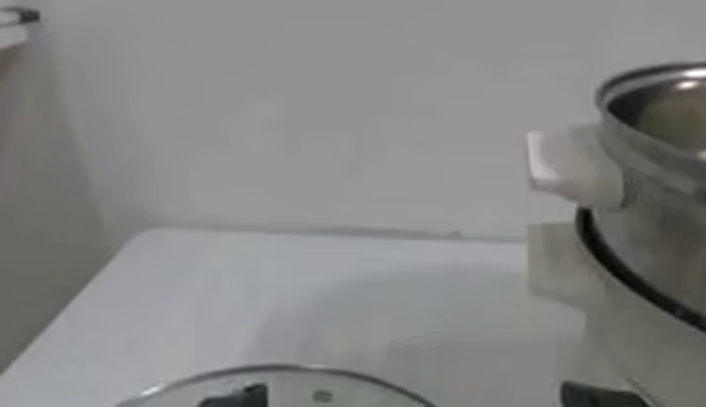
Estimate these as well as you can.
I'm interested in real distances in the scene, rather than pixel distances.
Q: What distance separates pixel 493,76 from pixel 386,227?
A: 18.6 cm
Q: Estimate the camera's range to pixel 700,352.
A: 31.4 cm
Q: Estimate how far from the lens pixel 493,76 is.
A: 67.9 cm
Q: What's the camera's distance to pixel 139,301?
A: 63.2 cm
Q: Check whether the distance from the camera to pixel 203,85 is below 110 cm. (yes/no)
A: yes
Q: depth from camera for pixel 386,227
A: 75.1 cm
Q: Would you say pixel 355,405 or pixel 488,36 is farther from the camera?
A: pixel 488,36
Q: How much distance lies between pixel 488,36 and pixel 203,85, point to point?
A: 27.6 cm
